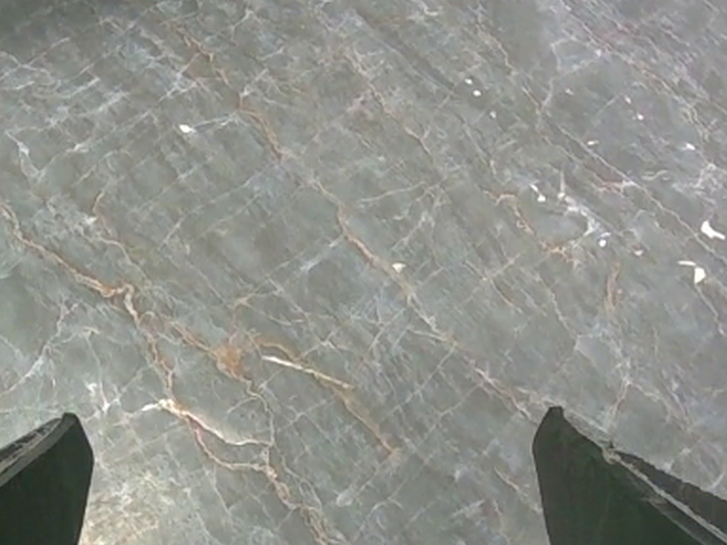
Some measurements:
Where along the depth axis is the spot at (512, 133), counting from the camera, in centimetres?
Roughly 37.2 centimetres

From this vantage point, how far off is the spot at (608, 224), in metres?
Roughly 0.355 metres

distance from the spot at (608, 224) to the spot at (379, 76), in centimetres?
Roughly 12.0 centimetres

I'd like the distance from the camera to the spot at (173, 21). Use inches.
Roughly 14.7 inches

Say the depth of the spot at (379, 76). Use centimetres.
Roughly 37.6 centimetres

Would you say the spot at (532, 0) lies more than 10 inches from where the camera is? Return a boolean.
True

